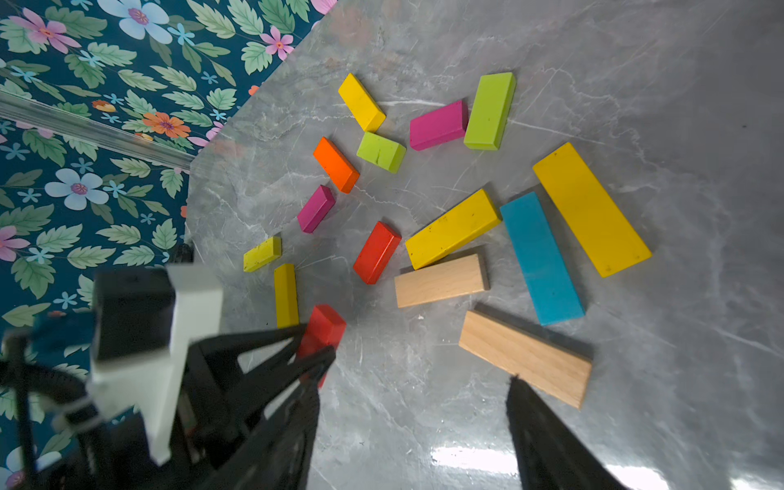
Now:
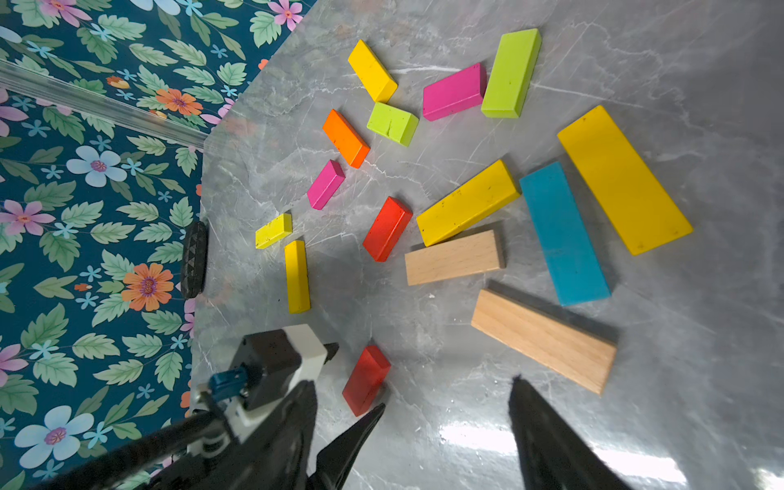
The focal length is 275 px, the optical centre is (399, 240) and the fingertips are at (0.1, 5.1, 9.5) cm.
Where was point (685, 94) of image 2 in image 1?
[640, 134]
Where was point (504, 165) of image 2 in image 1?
[486, 193]
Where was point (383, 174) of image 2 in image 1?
[372, 200]
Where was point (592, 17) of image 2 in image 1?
[559, 64]
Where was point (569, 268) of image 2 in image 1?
[547, 289]
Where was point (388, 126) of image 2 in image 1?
[377, 154]
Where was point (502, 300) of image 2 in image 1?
[488, 320]
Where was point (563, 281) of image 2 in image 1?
[542, 302]
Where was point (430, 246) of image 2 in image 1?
[419, 269]
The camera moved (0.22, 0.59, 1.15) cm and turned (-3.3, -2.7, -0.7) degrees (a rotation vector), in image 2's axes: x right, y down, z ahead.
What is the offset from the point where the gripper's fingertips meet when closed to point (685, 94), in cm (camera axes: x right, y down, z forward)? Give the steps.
Match in image 1: (640, 134)
Lens distortion: small
With the camera's turn undone = (640, 134) rotated by (3.3, 2.7, 0.7) degrees = (672, 113)
Disparity in y = 113 − 94 = 19 px
Pixels from centre = 113 − 240 = -127 px
Depth = (focal length × move down − pixels from centre × move ahead) ÷ disparity = (275 × 0.59 − (-127) × 1.15) ÷ 19 = (162.25 − (-146.05)) ÷ 19 = 308.3 ÷ 19 = 16.2 cm
Right of the camera ≈ 16.9 cm
Down from the camera ≈ -8.1 cm
Offset = (right, down, depth) − fingertips = (16.9, -8.1, 16.2) − (0.1, 5.1, 9.5) = (16.8, -13.2, 6.7) cm
Would closing now pinch that exact spot? no
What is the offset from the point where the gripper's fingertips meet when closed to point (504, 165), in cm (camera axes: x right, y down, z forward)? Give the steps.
Match in image 1: (486, 193)
Lens distortion: small, but non-square pixels can throw off triangulation
Depth ≈ 21.8 cm
Right of the camera ≈ 8.3 cm
Down from the camera ≈ -5.6 cm
Offset = (right, down, depth) − fingertips = (8.3, -5.6, 21.8) − (0.1, 5.1, 9.5) = (8.2, -10.7, 12.3) cm
Would closing now pinch that exact spot? no
